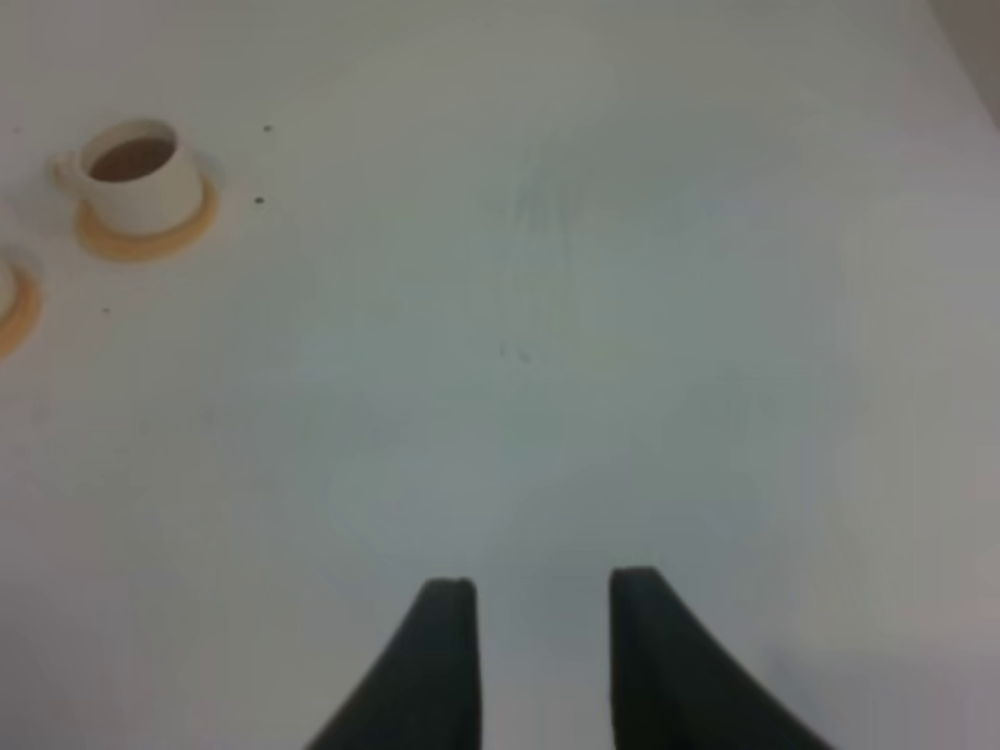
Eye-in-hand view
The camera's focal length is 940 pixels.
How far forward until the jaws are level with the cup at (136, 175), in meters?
0.402 m.
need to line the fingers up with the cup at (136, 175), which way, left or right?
Left.
